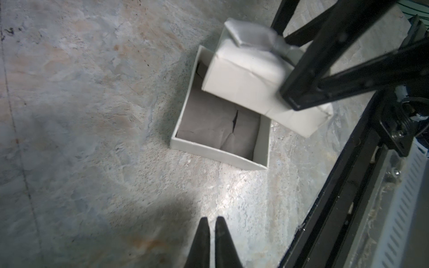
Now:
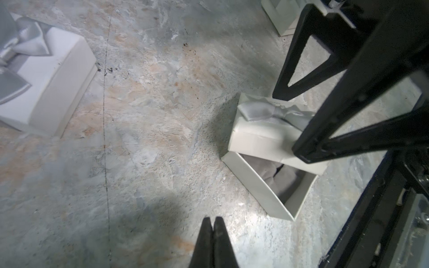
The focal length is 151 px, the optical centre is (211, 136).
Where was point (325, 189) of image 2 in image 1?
[302, 158]
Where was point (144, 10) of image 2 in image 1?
out of view
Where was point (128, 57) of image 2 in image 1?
[37, 12]
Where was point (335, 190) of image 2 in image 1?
[312, 157]
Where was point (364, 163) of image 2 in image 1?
[341, 125]
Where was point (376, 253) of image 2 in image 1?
[349, 212]
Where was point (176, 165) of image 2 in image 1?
[126, 153]
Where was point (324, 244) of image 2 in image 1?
[301, 214]
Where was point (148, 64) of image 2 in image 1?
[71, 21]
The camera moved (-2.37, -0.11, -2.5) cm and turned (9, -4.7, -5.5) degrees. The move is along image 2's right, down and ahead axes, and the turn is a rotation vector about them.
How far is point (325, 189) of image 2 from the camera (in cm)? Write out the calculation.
In image 1: (302, 158)
Lens distortion: small
Corrected for the turn = (302, 158) rotated by (-9, 4.7, 5.5) degrees = (320, 195)
Parallax in y = 195 - 189 = 6 px, too small to triangulate
Estimated depth ≈ 17.7 cm
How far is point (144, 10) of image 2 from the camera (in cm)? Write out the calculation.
In image 1: out of view, so can't triangulate
Estimated depth ≈ 18.8 cm
